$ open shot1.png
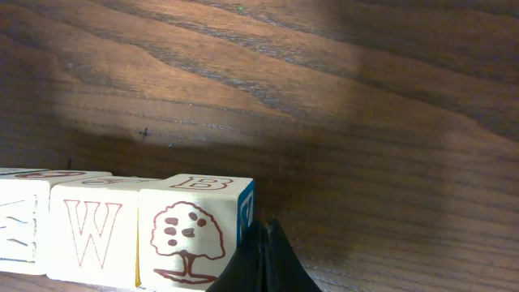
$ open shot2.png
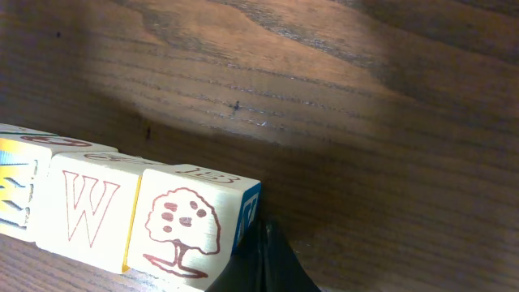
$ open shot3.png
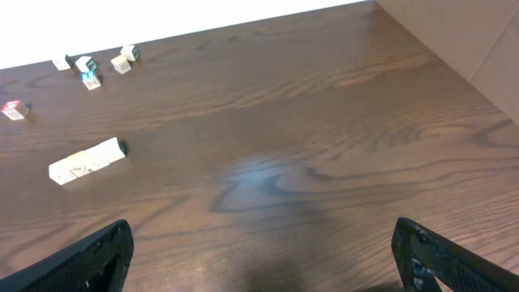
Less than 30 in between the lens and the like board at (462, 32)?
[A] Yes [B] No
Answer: [A] Yes
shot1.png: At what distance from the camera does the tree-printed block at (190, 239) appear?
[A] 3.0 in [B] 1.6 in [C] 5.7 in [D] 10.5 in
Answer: [A] 3.0 in
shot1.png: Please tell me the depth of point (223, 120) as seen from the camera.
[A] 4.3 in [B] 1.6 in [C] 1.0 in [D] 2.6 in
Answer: [A] 4.3 in
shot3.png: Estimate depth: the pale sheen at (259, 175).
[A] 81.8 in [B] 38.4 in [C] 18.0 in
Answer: [C] 18.0 in
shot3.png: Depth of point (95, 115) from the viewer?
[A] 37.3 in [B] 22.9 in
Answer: [B] 22.9 in
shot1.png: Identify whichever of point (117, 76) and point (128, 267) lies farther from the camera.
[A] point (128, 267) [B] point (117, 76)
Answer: [B] point (117, 76)
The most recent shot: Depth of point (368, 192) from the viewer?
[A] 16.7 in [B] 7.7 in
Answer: [A] 16.7 in
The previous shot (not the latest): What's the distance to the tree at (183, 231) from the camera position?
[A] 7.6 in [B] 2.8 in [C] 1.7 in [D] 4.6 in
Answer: [B] 2.8 in
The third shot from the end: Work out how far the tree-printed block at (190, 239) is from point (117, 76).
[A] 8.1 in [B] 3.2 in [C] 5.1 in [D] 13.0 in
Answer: [B] 3.2 in
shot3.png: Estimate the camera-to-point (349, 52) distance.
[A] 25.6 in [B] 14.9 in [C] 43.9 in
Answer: [A] 25.6 in
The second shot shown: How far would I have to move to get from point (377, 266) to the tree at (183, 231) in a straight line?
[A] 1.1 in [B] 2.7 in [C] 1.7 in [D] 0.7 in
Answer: [B] 2.7 in
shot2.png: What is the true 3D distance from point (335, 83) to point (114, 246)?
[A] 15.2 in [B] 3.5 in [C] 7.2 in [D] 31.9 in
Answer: [B] 3.5 in
